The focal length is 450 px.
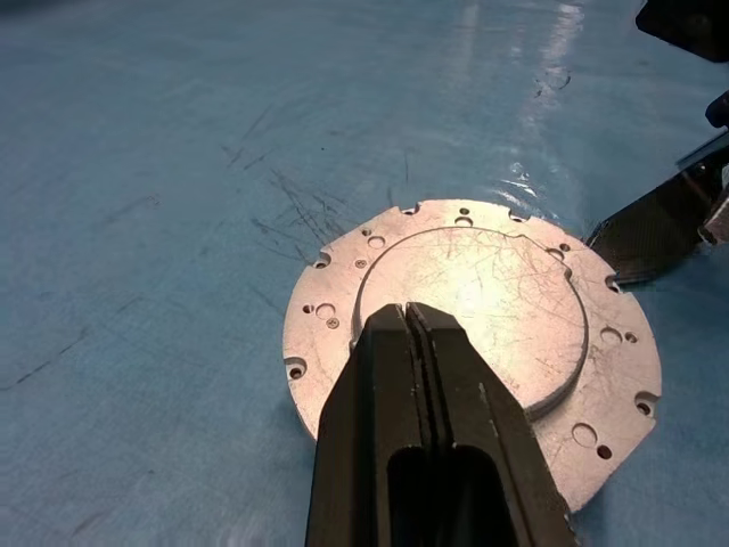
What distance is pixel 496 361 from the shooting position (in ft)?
0.332

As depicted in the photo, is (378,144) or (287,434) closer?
(287,434)

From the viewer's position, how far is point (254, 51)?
353mm

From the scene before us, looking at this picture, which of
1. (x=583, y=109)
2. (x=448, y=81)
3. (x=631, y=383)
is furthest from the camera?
(x=448, y=81)

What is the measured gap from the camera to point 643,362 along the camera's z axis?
107 millimetres

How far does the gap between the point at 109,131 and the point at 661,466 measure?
0.309m

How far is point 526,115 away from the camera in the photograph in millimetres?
279

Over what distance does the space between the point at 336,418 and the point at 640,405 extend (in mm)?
77

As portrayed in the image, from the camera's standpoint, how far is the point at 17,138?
10.17 inches

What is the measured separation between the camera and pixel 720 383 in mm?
147

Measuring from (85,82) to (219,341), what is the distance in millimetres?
268

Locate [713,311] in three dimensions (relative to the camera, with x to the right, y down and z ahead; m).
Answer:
(0.135, 0.013, 0.170)

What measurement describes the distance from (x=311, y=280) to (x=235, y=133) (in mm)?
173

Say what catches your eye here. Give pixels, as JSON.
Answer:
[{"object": "lid", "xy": [473, 331]}]

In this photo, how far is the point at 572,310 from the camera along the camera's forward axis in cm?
11.3

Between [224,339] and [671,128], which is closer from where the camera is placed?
[224,339]

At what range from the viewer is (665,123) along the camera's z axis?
0.888 feet

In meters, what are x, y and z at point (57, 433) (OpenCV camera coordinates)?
(-0.091, 0.047, 0.133)
